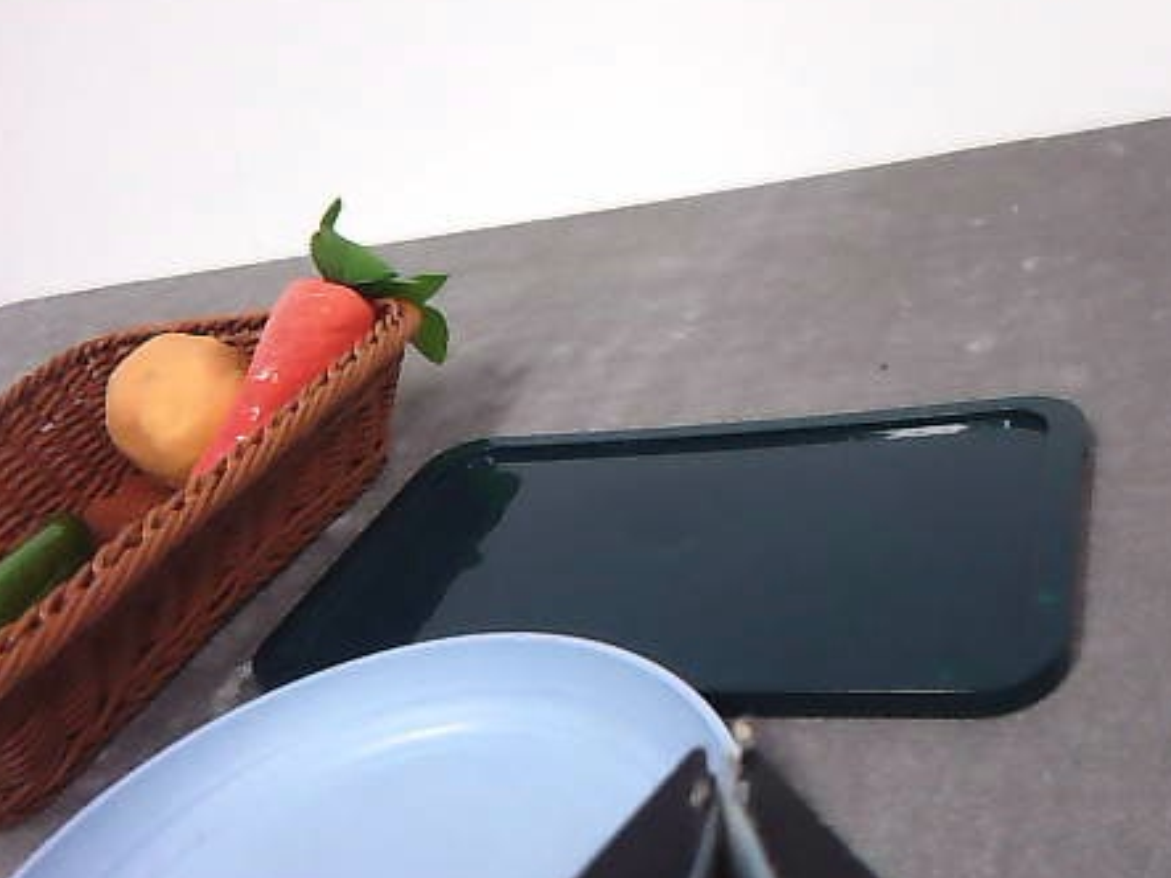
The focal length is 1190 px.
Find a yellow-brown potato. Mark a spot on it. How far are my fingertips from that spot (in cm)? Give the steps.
Where the fingertips would meet: at (731, 835), depth ≈ 12.3 cm
Yellow-brown potato: at (175, 387), depth ≈ 48.4 cm
Forward = object depth - fingertip depth = 48.4 - 12.3 = 36.1 cm
Right of the fingertips ≈ -22.2 cm
Down from the fingertips ≈ -9.5 cm
Straight-line distance = √(forward² + right² + down²) = √(36.1² + (-22.2)² + (-9.5)²) = 43.4 cm
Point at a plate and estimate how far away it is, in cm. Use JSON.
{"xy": [363, 829], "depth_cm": 31.4}
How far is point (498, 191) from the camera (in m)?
0.796
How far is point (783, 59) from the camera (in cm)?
69.6
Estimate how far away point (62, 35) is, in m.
0.809
